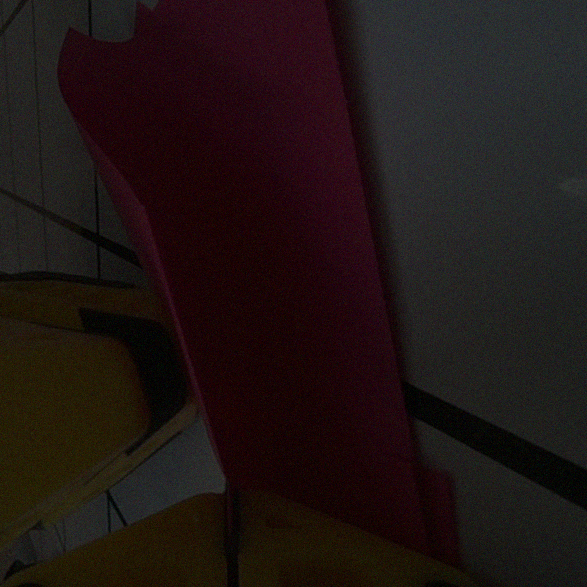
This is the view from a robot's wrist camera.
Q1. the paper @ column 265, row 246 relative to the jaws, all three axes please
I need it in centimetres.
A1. 0.5 cm right, 4.0 cm up, 2.0 cm forward

